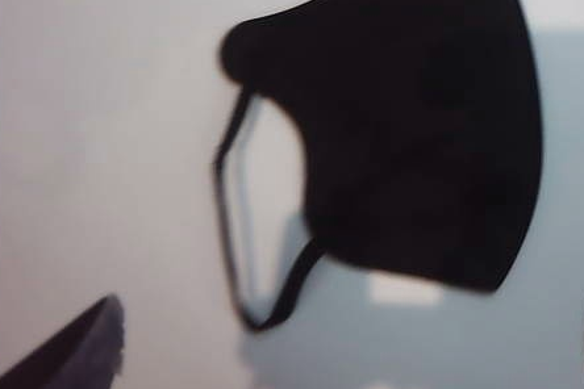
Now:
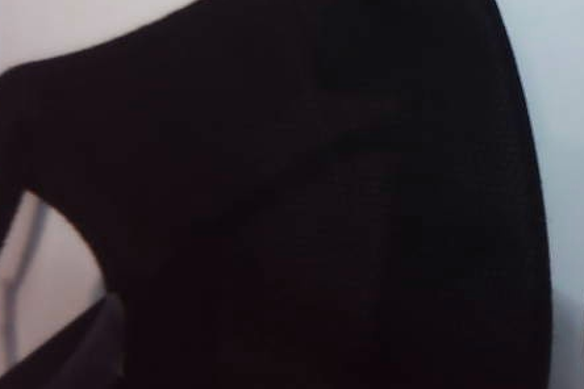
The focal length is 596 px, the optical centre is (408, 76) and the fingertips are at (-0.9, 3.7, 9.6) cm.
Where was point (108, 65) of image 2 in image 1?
[295, 20]
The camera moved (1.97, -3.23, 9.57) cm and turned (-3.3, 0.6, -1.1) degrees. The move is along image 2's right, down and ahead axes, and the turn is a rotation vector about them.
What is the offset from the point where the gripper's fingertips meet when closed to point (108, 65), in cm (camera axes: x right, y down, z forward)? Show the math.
Match in image 1: (295, 20)
Lens distortion: small
Without the rotation = (295, 20) rotated by (3.3, -0.6, 1.1) degrees = (289, -17)
Parallax in x = 289 - 108 = 181 px
Pixels from centre = 289 - 408 = -119 px
Depth = (focal length × move right - pixels from centre × move ahead) / parallax = (596 × 1.97 - (-119) × 9.57) / 181 = (1174.12 - (-1138.83)) / 181 = 2312.95 / 181 = 12.8 cm
Right of the camera = (x - centre x) × depth / focal length = (108 - 408) × 12.8 / 596 = -6.4 cm
Down from the camera = (y - centre y) × depth / focal length = (65 - 76) × 12.8 / 596 = -0.2 cm
Offset = (right, down, depth) - fingertips = (-6.4, -0.2, 12.8) - (-0.9, 3.7, 9.6) = (-5.5, -3.9, 3.2) cm
Between the fingers? no
